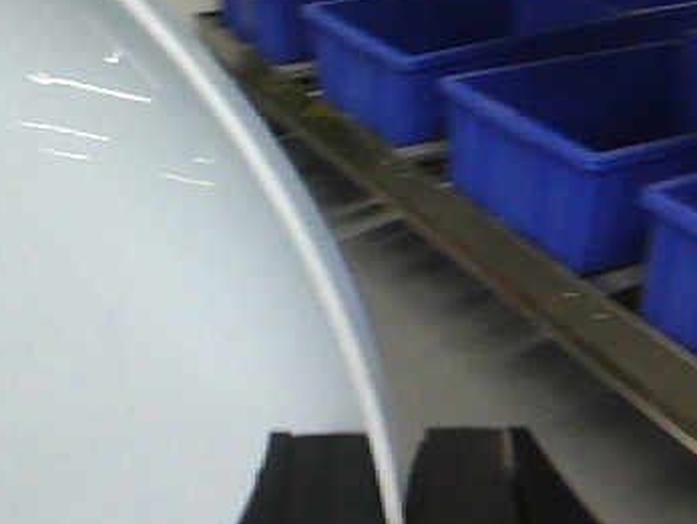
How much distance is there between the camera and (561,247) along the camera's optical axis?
1.236 metres

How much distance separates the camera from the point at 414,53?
1770mm

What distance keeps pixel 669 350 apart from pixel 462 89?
0.592 m

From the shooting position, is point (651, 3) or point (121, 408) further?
point (651, 3)

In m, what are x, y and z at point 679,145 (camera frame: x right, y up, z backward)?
(0.349, 0.123, -1.030)

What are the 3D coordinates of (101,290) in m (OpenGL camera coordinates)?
(-0.037, -0.004, -0.150)

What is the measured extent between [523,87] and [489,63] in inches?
3.98

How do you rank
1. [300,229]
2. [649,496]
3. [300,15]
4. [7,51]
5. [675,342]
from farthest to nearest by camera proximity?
[300,15] → [649,496] → [675,342] → [7,51] → [300,229]

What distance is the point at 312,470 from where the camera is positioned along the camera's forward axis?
0.104 meters

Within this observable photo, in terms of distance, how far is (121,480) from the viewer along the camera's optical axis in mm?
154

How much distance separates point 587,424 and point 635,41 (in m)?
0.640

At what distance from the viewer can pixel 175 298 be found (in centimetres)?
14.6

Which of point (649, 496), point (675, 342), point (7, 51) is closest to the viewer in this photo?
point (7, 51)

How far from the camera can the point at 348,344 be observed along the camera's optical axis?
0.112 metres

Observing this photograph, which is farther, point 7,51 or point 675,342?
point 675,342

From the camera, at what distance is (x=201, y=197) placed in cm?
14.1

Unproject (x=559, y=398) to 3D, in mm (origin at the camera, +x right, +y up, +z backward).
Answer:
(351, -228, -1649)

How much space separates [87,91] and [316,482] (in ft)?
0.235

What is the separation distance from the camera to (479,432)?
0.112 metres

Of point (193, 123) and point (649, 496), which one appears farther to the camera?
point (649, 496)

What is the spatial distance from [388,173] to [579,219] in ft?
1.673

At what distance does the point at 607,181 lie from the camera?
1.104 metres
